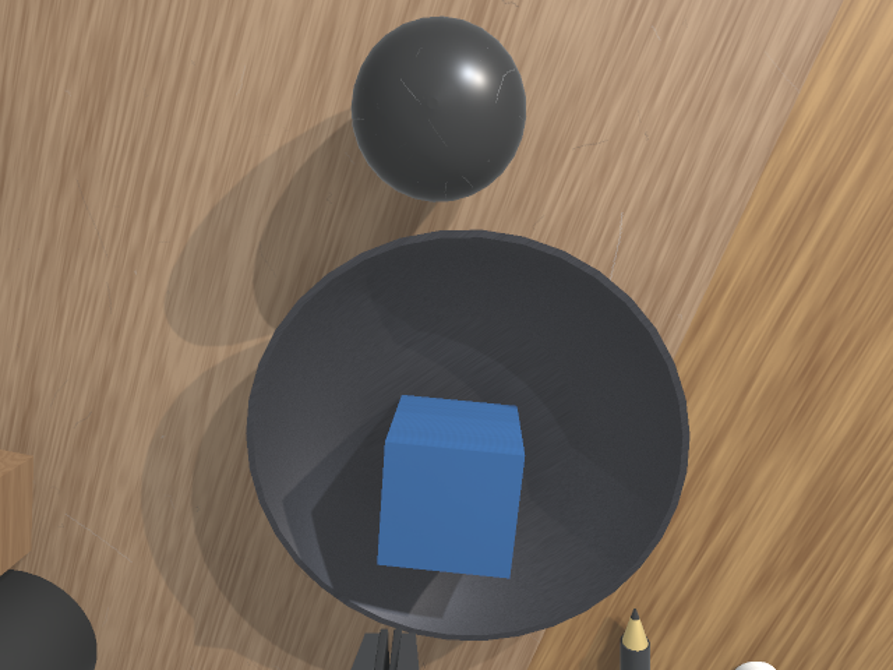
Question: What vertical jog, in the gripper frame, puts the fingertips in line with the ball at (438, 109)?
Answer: 9.2 cm up

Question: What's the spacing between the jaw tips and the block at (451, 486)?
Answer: 14.8 cm

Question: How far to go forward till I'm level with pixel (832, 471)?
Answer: 19.4 cm

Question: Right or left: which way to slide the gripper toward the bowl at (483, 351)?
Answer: Right

